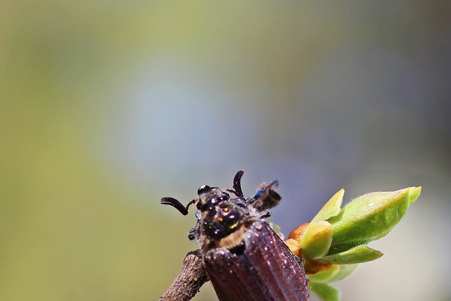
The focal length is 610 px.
How much is the width of the green bud at (369, 217)? [cm] Reply in plain English.
0.5 cm
distance the small side branch at (175, 298) and the green bud at (369, 217)
[cm] Reply in plain English.
It's about 2.2 cm.
Tell me the distance between the camera and the small side branch at (175, 298). [cm] Reply in plain English.
Around 6.0 cm.
